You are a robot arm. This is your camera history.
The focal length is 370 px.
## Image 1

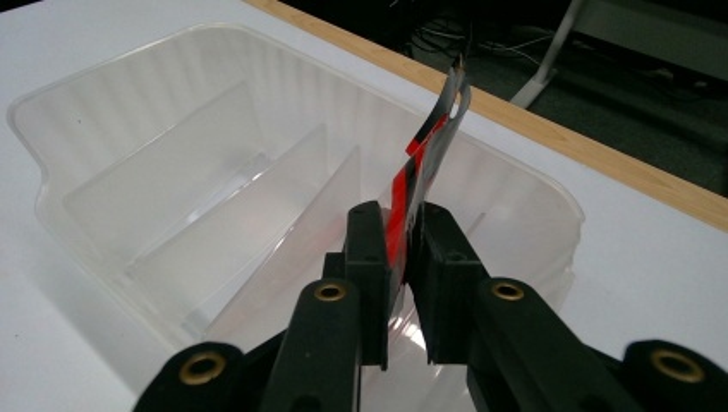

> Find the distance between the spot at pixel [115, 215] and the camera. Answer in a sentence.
The camera is separated from the spot at pixel [115, 215] by 7.8 in.
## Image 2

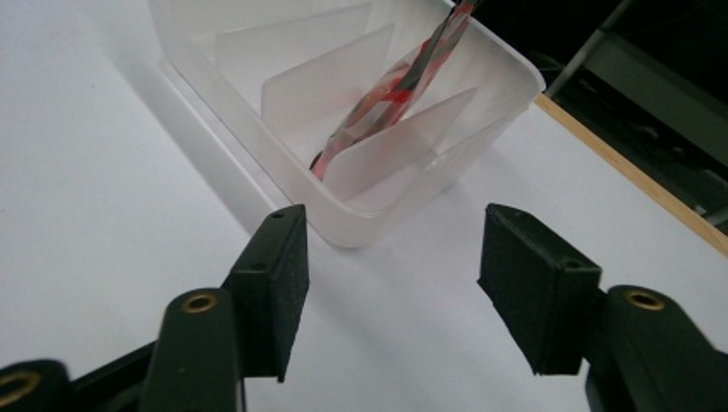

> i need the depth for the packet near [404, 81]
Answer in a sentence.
The packet near [404, 81] appears at a camera distance of 7.5 in.
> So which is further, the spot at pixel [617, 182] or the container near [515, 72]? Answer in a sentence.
For the spot at pixel [617, 182] versus the container near [515, 72], the deeper object is the spot at pixel [617, 182].
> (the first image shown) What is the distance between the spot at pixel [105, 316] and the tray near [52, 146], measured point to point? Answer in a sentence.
The distance from the spot at pixel [105, 316] to the tray near [52, 146] is 3.7 in.
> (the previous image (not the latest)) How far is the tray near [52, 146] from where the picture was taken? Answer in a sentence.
Measured from the camera, the tray near [52, 146] is 7.2 in away.
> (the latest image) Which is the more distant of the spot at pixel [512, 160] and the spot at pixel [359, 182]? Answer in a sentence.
Of the spot at pixel [512, 160] and the spot at pixel [359, 182], the one farther from the camera is the spot at pixel [512, 160].
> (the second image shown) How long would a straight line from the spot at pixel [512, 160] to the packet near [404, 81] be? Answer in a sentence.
Measured in 3D, the distance from the spot at pixel [512, 160] to the packet near [404, 81] is 6.6 in.
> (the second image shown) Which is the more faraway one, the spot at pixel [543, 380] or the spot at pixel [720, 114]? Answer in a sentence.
Of the pair the spot at pixel [543, 380] and the spot at pixel [720, 114], the one farther out is the spot at pixel [720, 114].
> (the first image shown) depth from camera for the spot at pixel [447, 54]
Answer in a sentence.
The camera sees the spot at pixel [447, 54] at a depth of 67.2 in.
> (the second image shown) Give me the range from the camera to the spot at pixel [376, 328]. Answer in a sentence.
The distance from the camera to the spot at pixel [376, 328] is 8.1 in.
